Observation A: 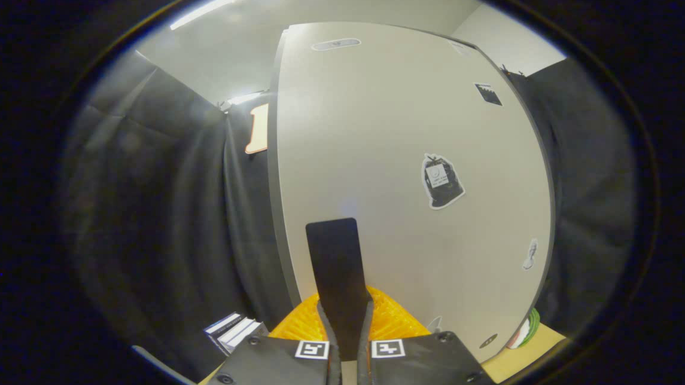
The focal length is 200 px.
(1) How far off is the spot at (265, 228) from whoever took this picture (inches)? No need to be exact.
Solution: 27
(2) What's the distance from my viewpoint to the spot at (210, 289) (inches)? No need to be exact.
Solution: 20
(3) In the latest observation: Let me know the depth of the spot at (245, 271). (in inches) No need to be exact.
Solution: 26
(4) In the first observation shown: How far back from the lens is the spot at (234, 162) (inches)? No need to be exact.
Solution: 29
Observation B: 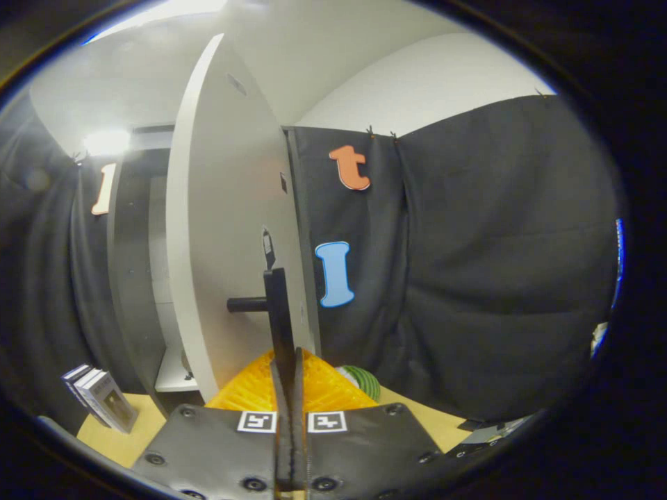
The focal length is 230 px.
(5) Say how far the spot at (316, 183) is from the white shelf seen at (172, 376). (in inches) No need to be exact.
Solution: 36
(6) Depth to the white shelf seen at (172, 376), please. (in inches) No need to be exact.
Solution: 12
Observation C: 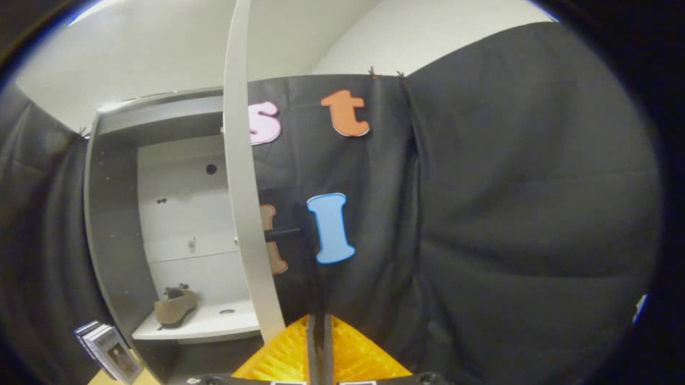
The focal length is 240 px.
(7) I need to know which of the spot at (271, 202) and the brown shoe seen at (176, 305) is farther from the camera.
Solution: spot at (271, 202)
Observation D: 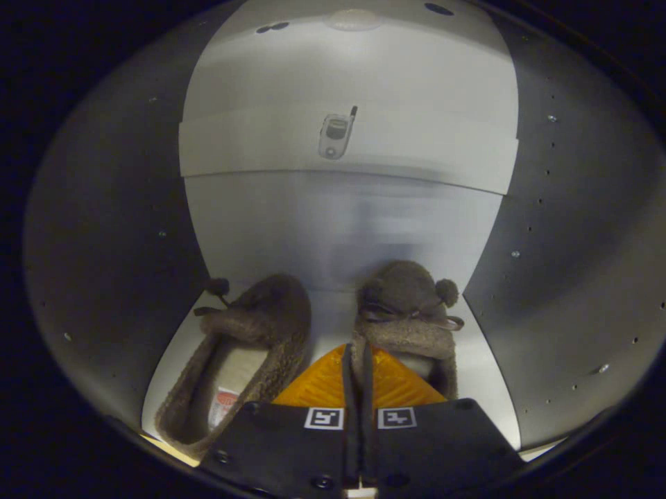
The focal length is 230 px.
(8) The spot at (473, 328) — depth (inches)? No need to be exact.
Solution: 8
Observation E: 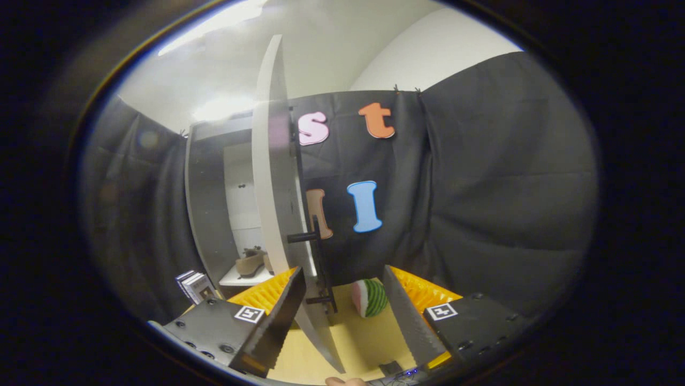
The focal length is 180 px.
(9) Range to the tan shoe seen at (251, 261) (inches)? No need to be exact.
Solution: 20
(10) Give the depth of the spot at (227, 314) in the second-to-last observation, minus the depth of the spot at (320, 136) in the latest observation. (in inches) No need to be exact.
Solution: -30
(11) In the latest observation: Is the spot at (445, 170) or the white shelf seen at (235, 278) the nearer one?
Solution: white shelf seen at (235, 278)
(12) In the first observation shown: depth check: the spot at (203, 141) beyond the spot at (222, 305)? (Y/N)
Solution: Y
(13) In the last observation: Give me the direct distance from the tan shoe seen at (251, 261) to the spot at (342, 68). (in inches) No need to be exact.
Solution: 91
